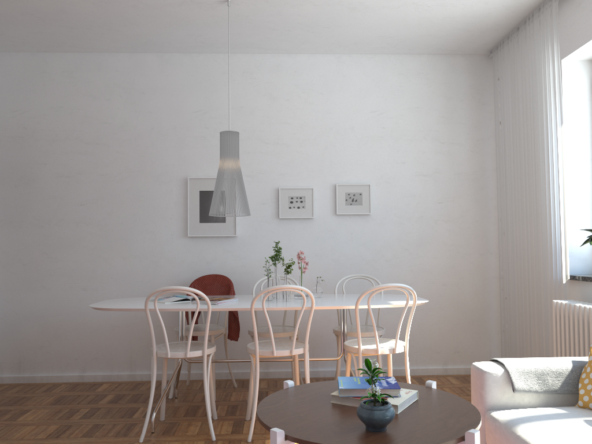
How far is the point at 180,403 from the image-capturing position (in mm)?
3782

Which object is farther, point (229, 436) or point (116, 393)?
point (116, 393)

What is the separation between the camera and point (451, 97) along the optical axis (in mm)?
4699

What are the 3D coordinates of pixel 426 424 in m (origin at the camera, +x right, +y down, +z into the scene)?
(0.33, 0.49, 1.30)

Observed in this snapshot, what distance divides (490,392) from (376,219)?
2.54m

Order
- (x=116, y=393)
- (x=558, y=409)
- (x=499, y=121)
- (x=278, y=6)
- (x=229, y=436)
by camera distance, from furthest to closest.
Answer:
1. (x=499, y=121)
2. (x=116, y=393)
3. (x=278, y=6)
4. (x=229, y=436)
5. (x=558, y=409)

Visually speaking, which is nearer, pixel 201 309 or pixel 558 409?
pixel 558 409

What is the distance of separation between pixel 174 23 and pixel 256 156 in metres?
1.27

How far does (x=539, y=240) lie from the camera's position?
379 cm

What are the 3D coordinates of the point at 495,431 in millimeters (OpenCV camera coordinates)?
(807, 813, 2076)

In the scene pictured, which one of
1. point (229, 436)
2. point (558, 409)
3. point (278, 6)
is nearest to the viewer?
point (558, 409)

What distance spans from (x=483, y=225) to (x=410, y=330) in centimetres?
116

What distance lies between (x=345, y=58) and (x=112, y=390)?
138 inches

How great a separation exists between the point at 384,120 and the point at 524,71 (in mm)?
1212

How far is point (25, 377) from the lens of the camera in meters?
4.43

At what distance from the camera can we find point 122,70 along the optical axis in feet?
15.1

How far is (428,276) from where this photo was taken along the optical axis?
4.62 meters

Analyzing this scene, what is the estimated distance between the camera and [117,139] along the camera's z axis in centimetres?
456

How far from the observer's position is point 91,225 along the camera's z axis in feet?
14.8

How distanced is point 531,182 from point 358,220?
145 centimetres

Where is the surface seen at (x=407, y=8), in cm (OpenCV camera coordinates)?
(83, -165, 381)

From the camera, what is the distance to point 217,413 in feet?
11.6
